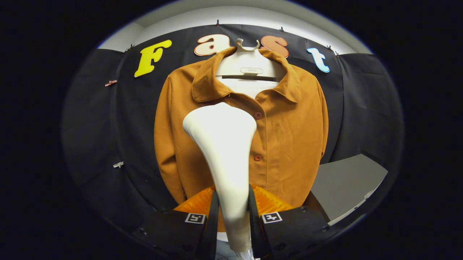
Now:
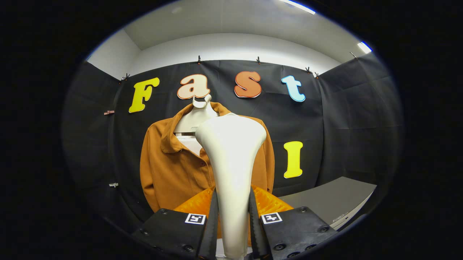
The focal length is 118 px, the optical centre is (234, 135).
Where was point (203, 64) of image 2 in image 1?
[223, 26]
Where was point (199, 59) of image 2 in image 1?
[218, 22]
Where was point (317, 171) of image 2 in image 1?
[335, 143]
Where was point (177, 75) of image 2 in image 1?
[193, 36]
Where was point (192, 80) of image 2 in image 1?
[212, 39]
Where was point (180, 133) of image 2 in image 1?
[221, 77]
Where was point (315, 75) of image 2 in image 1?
[336, 53]
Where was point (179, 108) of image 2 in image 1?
hidden
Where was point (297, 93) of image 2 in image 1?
[322, 64]
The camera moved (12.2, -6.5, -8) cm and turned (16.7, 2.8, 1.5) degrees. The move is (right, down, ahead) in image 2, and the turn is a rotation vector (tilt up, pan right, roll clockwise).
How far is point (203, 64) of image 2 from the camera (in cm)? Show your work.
In image 1: (223, 26)
Lens distortion: too large to triangulate
Depth by eye ≈ 79.4 cm
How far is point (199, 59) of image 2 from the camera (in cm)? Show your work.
In image 1: (218, 22)
Lens distortion: too large to triangulate
Depth by eye ≈ 80.2 cm
